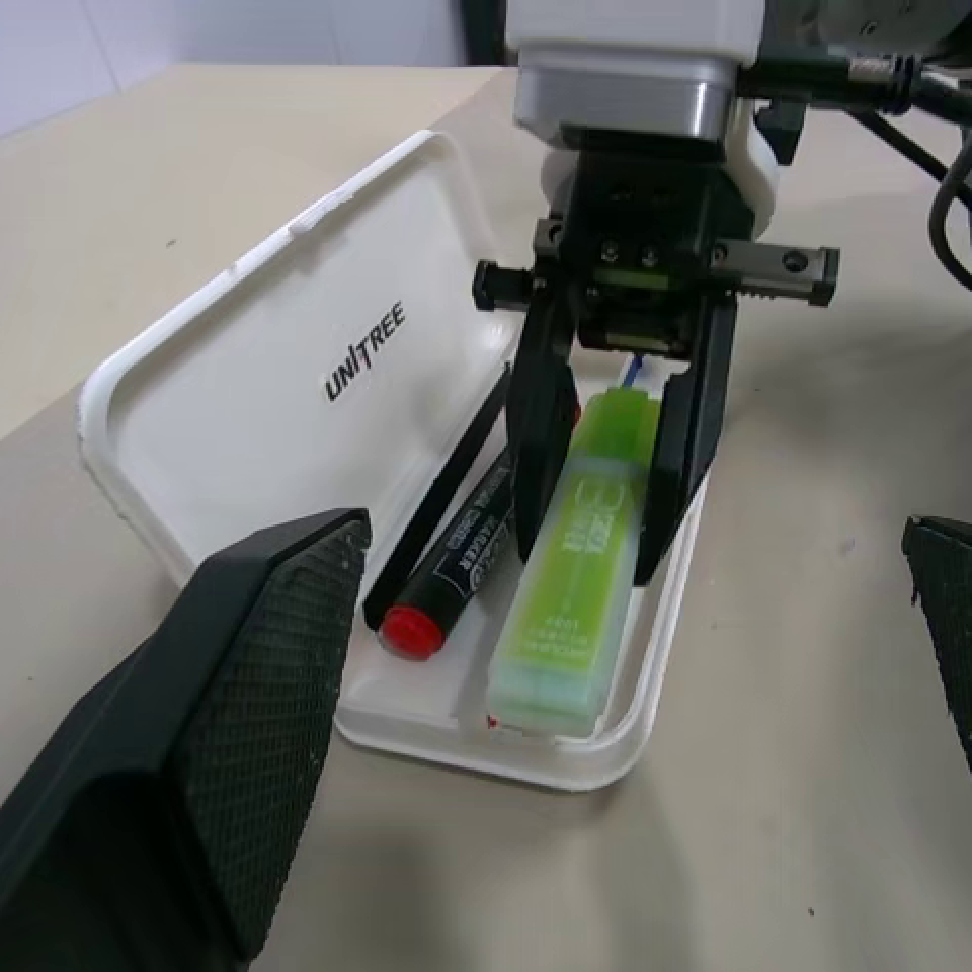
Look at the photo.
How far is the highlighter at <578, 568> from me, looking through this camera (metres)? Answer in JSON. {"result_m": 0.184}
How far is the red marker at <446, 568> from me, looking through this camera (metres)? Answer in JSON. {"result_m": 0.234}
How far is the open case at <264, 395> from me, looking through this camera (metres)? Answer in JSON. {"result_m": 0.206}
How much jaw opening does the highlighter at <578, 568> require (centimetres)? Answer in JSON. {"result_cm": 2.5}
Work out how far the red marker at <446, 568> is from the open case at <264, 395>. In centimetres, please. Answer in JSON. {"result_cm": 6.9}
